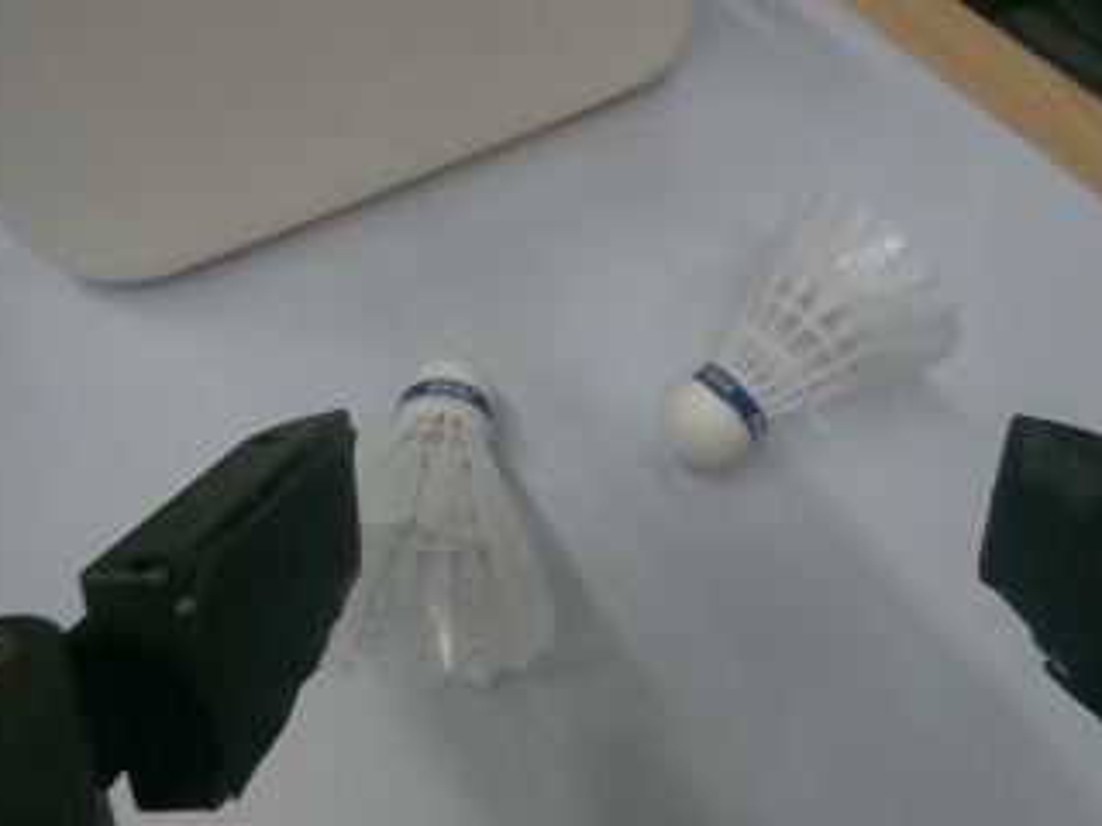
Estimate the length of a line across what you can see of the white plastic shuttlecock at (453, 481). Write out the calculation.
Real span ≈ 7.9 cm
Edge pixels: (445, 678), (459, 361)
Apparent span = sqrt((459 - 445)^2 + (678 - 361)^2) = 317 px
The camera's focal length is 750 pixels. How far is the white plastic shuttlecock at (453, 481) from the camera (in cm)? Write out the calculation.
Distance from the camera = focal length * real span / apparent span = 750 * 7.9 / 317 = 18.7 cm
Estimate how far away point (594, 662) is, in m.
0.186
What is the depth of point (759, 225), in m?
0.271
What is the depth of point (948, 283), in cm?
26.7
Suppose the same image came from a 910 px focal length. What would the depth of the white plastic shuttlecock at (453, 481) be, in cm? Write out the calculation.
Distance from the camera = focal length * real span / apparent span = 910 * 7.9 / 317 = 22.7 cm
